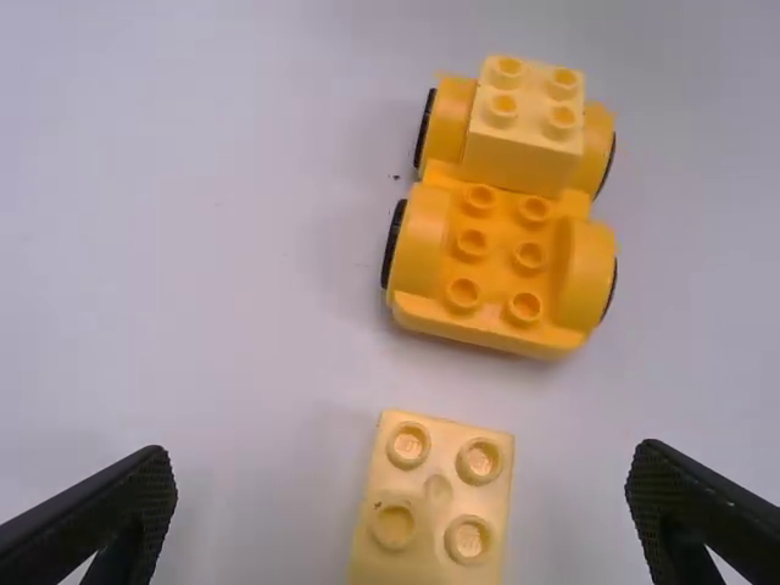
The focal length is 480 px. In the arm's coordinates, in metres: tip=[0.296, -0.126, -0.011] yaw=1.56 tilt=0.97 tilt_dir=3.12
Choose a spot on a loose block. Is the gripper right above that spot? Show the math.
Loose block: at (436, 489)
Spot straight below the gripper: (402, 478)
Gap right in the picture ≈ 0.008 m
Gap up in the picture ≈ -0.002 m
Picture right, in the arm's axes = (cos(yaw), sin(yaw)) = (cos(1.56), sin(1.56)) = (0.011, 1.000)
Picture up, in the arm's axes = (-sin(yaw), cos(yaw)) = (-1.000, 0.011)
Move = gap right × picture right + gap up × picture up = 0.008 × (0.011, 1.000) + (-0.002) × (-1.000, 0.011) = (0.002, 0.008) m
New position = tip + move = (0.296, -0.126) + (0.002, 0.008) = (0.298, -0.118) m
Length of the move = √(0.002² + 0.008²) = 0.008 m
Lined up (within 0.02 m)? 0.008 < 0.02, so yes
